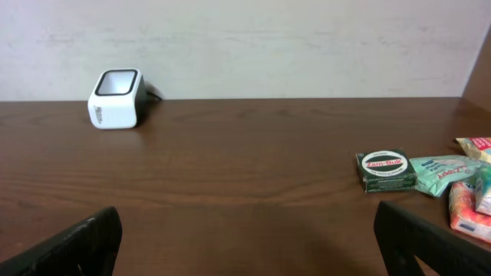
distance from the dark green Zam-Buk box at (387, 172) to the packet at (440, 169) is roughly 7.7 centimeters
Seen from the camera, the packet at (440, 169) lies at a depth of 33.8 centimeters.
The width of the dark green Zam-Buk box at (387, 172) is 7.0 centimeters.
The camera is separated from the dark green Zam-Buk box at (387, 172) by 33.3 centimeters.
